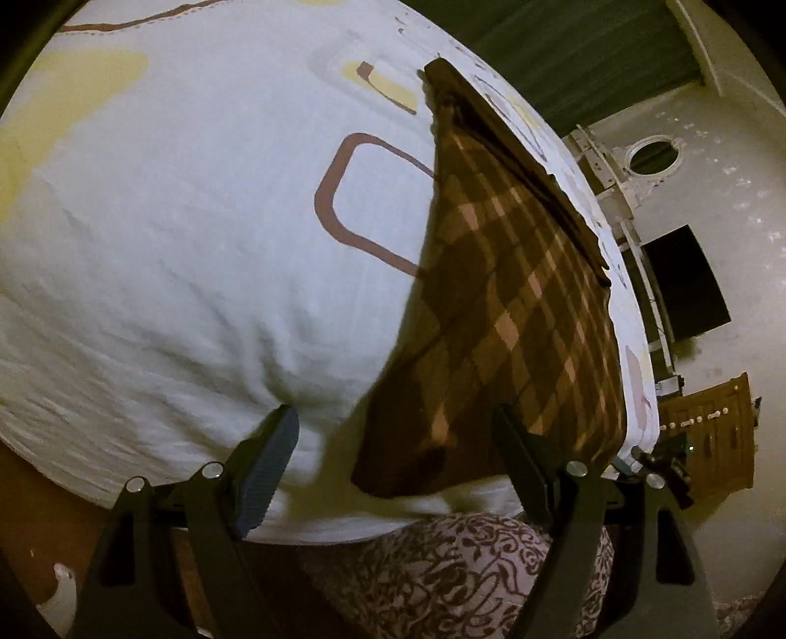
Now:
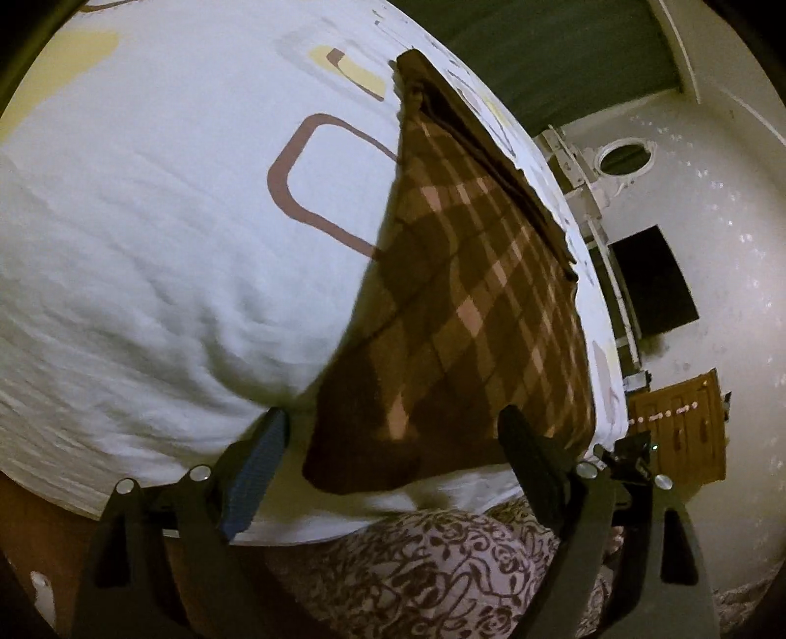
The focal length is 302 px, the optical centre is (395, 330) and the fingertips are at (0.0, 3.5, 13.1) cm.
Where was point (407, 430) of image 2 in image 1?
[448, 439]
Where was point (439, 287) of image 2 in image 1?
[478, 305]
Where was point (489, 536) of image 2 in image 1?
[517, 539]
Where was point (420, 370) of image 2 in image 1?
[460, 384]
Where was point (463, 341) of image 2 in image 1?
[500, 355]
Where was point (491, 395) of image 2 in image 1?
[525, 406]
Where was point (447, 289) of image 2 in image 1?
[486, 306]
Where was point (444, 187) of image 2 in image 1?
[480, 202]
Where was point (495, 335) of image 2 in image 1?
[530, 348]
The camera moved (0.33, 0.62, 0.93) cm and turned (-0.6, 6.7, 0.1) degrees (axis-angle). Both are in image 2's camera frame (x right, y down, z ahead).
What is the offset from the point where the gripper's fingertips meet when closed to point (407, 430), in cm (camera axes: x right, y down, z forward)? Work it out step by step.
In image 1: (448, 439)
Lens distortion: small
Corrected for the turn = (448, 439) rotated by (0.6, -6.7, -0.1) degrees = (412, 434)
Shift in x = 412 − 407 = 5 px, too small to triangulate
Depth ≈ 11.9 cm
Right of the camera ≈ 0.5 cm
Down from the camera ≈ 4.1 cm
Offset = (right, down, depth) − fingertips = (0.5, 4.1, 11.9) − (0.0, 3.5, 13.1) = (0.5, 0.6, -1.2) cm
Between the fingers? yes
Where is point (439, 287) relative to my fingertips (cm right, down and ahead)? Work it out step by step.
In image 1: (478, 305)
Lens distortion: small
Corrected for the turn = (478, 305) rotated by (0.6, -6.7, -0.1) degrees = (441, 302)
Shift in y = 302 − 287 = 15 px
Pixels from centre = 302 − 330 = -28 px
Depth = (focal length × move down − pixels from centre × move ahead) ÷ shift = (302 × 0.62 − (-28) × 0.93) ÷ 15 = (187.24 − (-26.04)) ÷ 15 = 213.28 ÷ 15 = 14.2 cm
Right of the camera = (x − centre x) × depth ÷ focal length = (439 − 395) × 14.2 ÷ 302 = 2.1 cm
Down from the camera = (y − centre y) × depth ÷ focal length = (287 − 330) × 14.2 ÷ 302 = -2.0 cm
Offset = (right, down, depth) − fingertips = (2.1, -2.0, 14.2) − (0.0, 3.5, 13.1) = (2.1, -5.5, 1.1) cm
Between the fingers? no
